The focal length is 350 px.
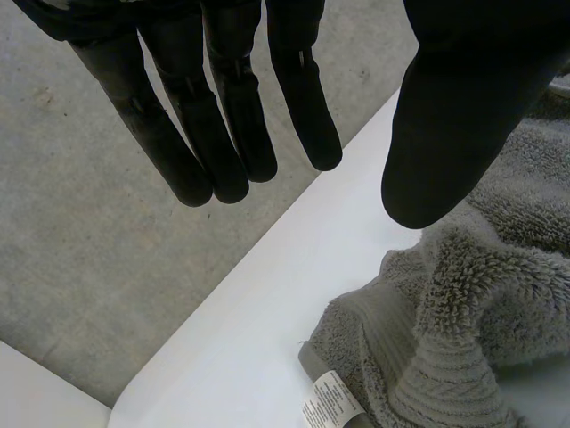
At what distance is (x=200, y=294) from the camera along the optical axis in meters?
0.64

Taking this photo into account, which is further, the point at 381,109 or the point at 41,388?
the point at 381,109

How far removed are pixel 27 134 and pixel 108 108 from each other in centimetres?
12.0

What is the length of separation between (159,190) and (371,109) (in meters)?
0.46

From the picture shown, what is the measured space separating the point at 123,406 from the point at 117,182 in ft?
1.21

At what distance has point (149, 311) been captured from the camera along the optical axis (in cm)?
61.8

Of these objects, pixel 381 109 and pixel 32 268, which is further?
pixel 381 109

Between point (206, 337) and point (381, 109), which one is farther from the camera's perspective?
point (381, 109)

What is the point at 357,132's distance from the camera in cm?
72.8

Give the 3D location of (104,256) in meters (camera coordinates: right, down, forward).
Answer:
(-0.302, 0.066, 0.581)

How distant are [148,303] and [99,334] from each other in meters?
0.09

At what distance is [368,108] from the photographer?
2.396 feet

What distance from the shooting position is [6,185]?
519 millimetres

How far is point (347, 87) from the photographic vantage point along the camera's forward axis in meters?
0.71

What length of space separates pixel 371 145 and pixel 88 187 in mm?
486

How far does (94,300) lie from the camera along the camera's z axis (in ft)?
1.92

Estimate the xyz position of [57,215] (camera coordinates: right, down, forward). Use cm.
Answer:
(-36.1, -0.3, 54.8)

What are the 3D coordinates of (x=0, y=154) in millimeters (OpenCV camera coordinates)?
(-421, -92, 511)

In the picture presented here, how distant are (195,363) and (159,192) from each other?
283 mm

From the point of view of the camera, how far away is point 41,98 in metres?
0.52

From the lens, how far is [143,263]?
23.76 inches
